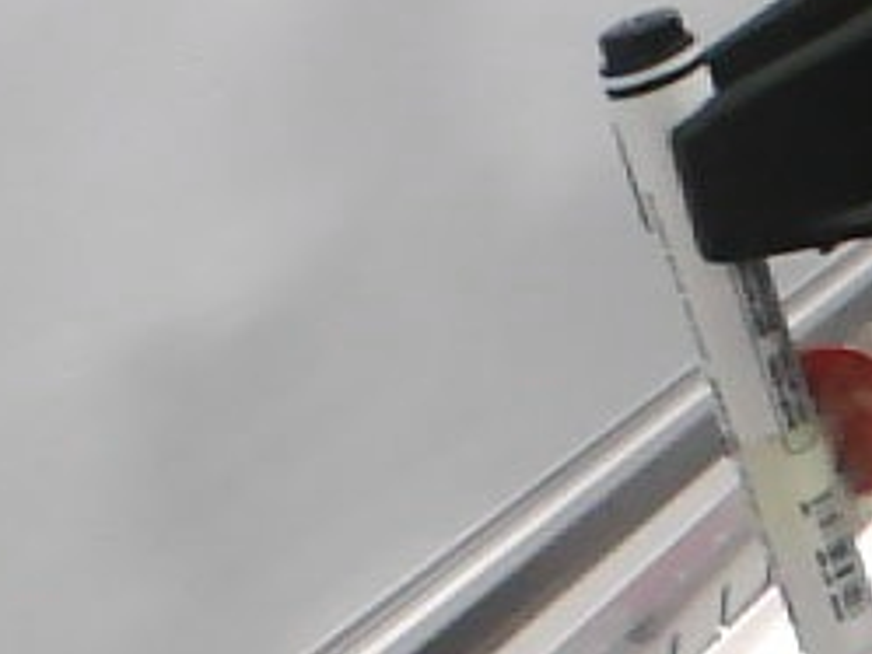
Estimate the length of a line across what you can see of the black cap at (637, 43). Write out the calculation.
Real size ≈ 1.2 cm
Edge pixels: (604, 57), (685, 25)
Size in pixels = √((685 − 604)² + (57 − 25)²) = 87 px
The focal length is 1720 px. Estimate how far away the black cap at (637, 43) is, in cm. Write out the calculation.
Distance = focal length × real size ÷ size in pixels = 1720 × 1.2 ÷ 87 = 23.7 cm
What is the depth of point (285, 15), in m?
0.337
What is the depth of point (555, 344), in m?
0.462
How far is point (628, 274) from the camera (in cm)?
48.9
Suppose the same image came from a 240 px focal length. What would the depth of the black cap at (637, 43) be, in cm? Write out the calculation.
Distance = focal length × real size ÷ size in pixels = 240 × 1.2 ÷ 87 = 3.3 cm
